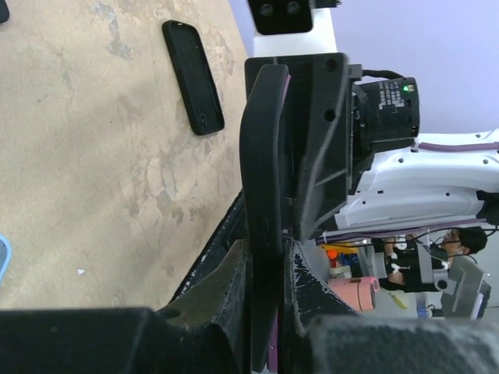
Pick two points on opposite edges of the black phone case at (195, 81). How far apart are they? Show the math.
Real span ~ 15.2 cm
Edges: (178, 22), (211, 132)
Apparent span = sqrt((211 - 178)**2 + (132 - 22)**2) = 115 px
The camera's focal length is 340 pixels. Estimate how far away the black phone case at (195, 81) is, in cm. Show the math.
Distance from the camera = focal length * real span / apparent span = 340 * 15.2 / 115 = 44.9 cm
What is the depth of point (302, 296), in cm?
8.3
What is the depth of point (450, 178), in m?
0.382
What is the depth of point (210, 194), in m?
0.466
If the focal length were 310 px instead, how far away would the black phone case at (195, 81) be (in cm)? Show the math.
Distance from the camera = focal length * real span / apparent span = 310 * 15.2 / 115 = 41.0 cm
